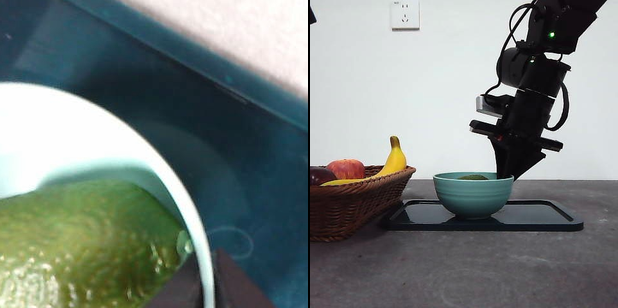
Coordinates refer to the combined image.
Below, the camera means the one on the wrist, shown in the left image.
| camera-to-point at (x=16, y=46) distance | 18 centimetres. |
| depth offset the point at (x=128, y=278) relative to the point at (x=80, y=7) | -6 centimetres. |
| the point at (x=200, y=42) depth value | 16 centimetres. |
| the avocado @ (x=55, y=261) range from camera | 11 centimetres. |
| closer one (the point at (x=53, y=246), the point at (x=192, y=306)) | The point at (x=192, y=306). |
